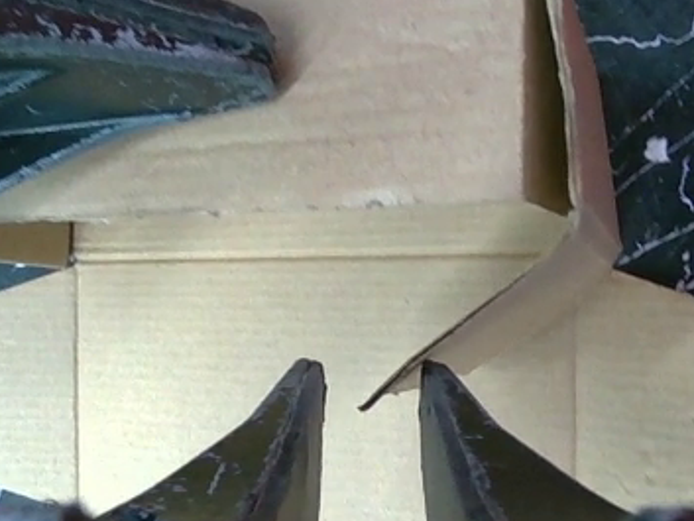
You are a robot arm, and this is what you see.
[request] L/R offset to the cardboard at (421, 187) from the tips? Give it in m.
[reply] Right: 0.008 m
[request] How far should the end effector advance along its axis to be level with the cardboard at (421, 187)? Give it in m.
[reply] 0.015 m
